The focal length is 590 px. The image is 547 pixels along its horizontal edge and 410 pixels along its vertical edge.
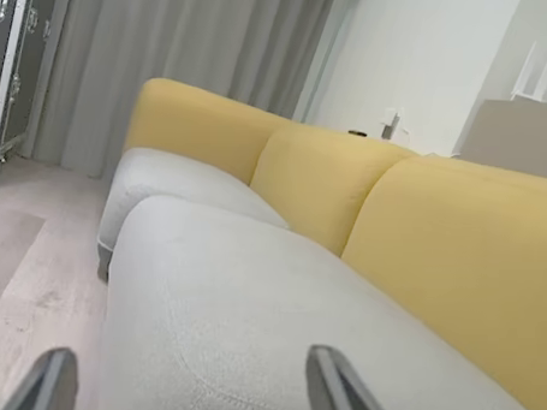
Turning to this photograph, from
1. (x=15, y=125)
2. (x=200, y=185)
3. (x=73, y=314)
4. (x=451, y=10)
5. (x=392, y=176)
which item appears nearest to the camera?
(x=73, y=314)

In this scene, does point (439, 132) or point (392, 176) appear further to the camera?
point (439, 132)

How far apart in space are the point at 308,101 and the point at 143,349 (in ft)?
9.85

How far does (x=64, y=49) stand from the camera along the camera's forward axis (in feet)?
11.07

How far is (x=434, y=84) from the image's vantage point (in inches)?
89.06

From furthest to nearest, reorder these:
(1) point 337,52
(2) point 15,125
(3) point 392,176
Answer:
(1) point 337,52 > (2) point 15,125 > (3) point 392,176

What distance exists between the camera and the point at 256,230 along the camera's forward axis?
1389 millimetres

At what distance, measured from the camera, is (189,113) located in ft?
9.16

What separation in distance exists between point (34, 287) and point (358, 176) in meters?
0.97

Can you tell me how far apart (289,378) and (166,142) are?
227.7cm

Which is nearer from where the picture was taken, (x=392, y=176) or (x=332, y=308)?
(x=332, y=308)

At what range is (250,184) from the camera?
282.8 cm

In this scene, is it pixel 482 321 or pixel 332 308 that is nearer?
pixel 332 308

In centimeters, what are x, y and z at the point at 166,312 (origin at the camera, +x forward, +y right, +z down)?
(75.5, -14.0, 13.9)

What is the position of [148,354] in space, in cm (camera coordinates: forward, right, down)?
(67.7, -14.9, 17.7)

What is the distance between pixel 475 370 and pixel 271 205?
155.5 cm

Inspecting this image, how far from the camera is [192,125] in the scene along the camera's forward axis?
110.22 inches

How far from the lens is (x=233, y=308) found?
0.77 meters

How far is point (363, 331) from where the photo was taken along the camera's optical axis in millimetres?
856

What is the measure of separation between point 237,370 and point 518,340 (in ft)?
1.91

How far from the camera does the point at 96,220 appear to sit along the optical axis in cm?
245.0

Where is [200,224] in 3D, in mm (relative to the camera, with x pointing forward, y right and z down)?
(1261, -157, 41)

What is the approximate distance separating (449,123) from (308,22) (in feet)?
6.11
